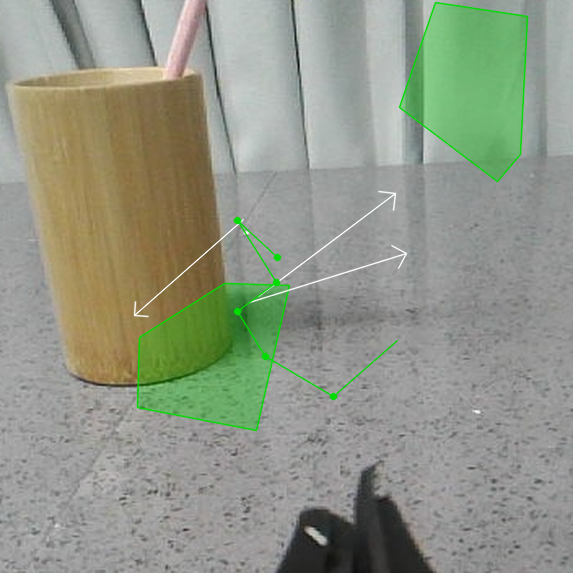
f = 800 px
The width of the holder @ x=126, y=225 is 8 cm.
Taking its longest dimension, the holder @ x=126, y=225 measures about 15 cm.
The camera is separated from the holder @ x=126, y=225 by 33 cm.
